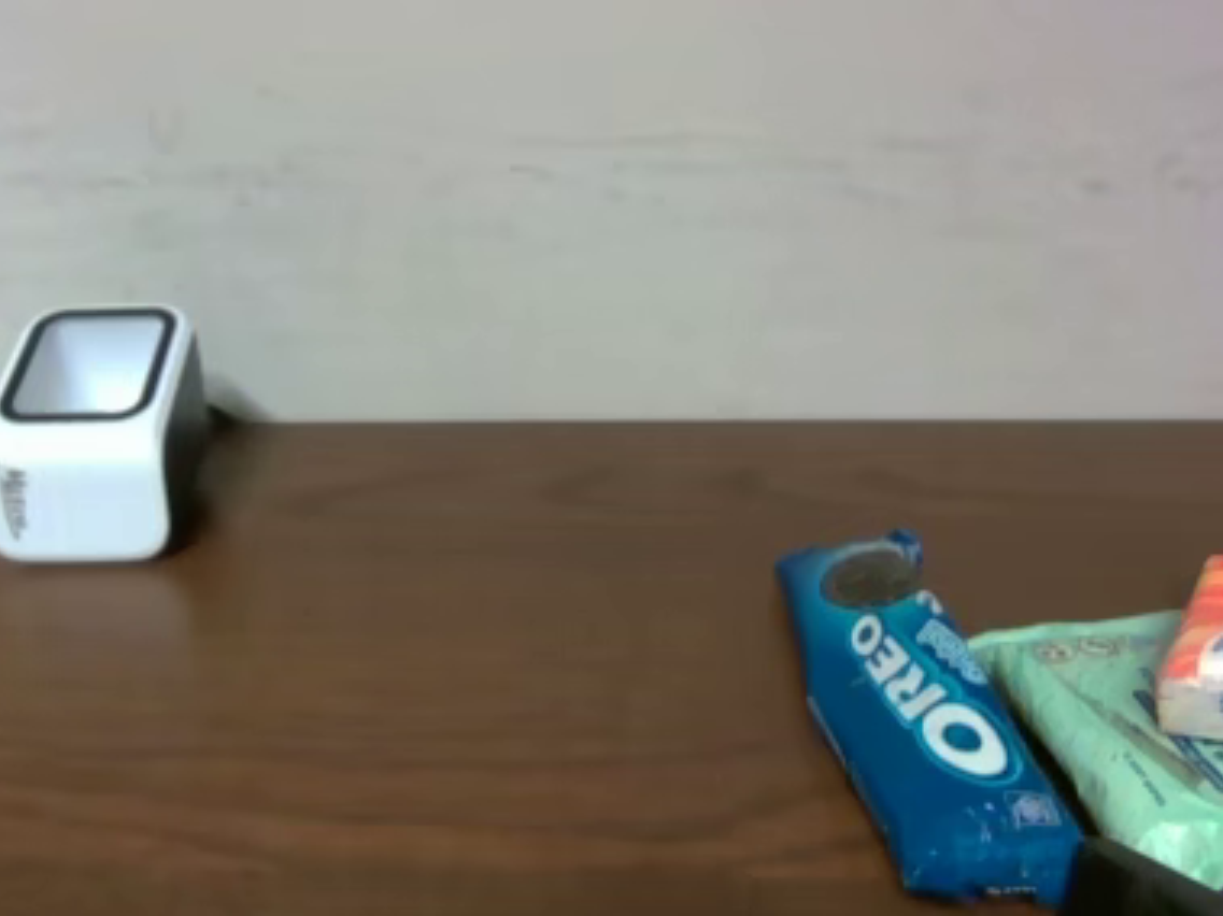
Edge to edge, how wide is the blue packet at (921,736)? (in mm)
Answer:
Approx. 53 millimetres.
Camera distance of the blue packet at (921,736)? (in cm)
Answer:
Approx. 32.6 centimetres.
